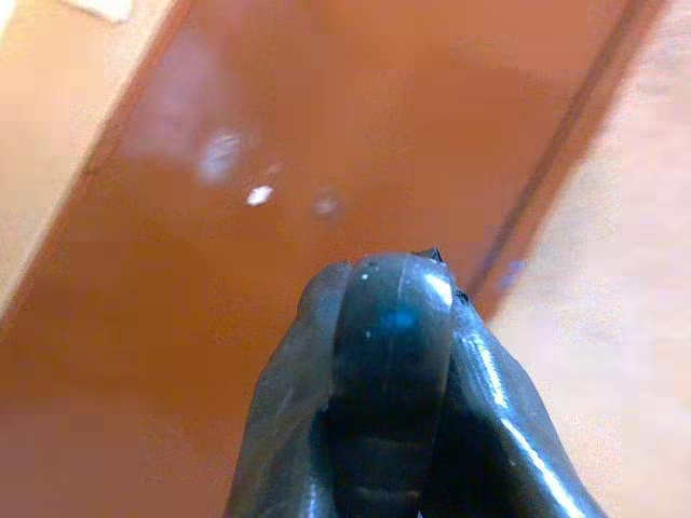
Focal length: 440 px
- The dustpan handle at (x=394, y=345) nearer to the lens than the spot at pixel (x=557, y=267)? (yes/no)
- Yes.
